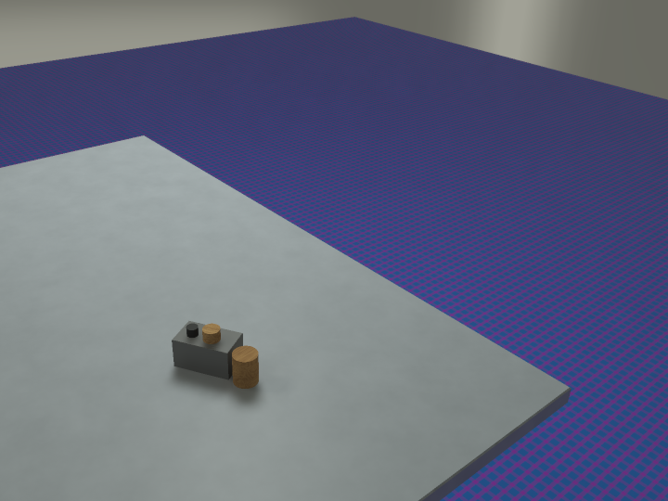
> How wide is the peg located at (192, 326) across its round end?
1.7cm
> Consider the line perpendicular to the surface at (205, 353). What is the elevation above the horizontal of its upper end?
1 deg
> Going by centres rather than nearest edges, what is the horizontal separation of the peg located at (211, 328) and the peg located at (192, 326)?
3.0cm
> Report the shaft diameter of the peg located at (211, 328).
2.5cm
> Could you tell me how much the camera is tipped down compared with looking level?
30 deg
